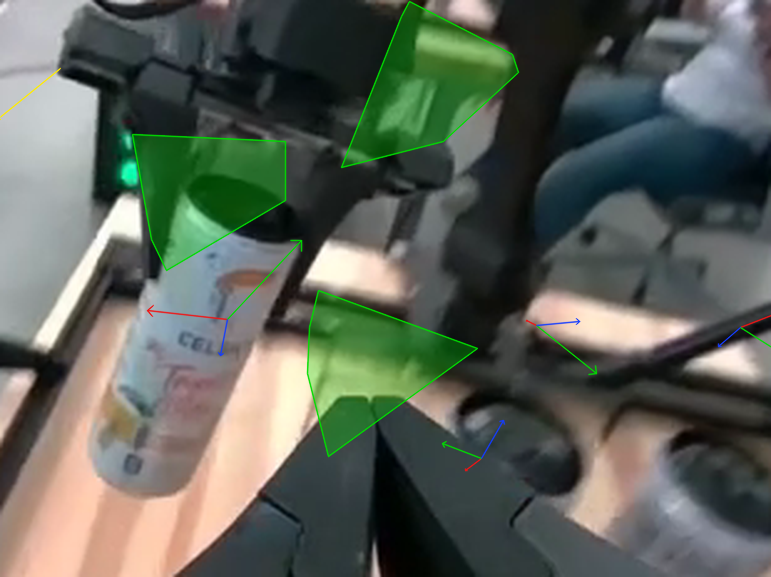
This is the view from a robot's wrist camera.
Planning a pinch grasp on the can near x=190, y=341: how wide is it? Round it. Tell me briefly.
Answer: Best guess: 0.05 m.
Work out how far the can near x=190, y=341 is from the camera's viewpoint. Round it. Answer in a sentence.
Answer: I'd say 0.35 m.
